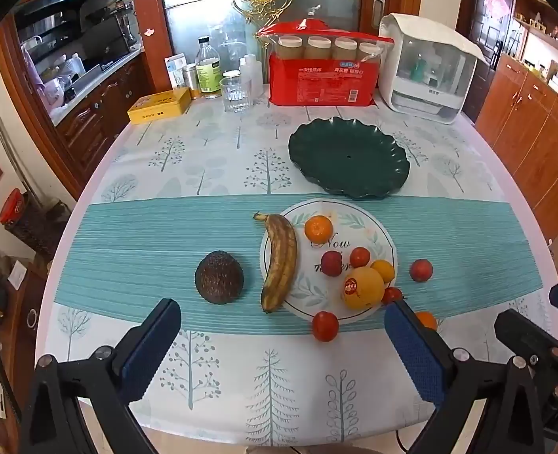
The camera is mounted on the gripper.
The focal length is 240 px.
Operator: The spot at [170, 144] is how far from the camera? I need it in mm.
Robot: Around 515 mm.
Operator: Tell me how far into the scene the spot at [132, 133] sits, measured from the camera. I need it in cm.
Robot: Around 57.1 cm.
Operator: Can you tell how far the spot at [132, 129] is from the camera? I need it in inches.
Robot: Around 23.1 in.
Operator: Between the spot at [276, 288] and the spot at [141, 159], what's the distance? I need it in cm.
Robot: Around 44.4 cm.
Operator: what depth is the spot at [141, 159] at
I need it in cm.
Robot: Around 49.0 cm.
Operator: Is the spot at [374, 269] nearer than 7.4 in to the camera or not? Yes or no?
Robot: No.
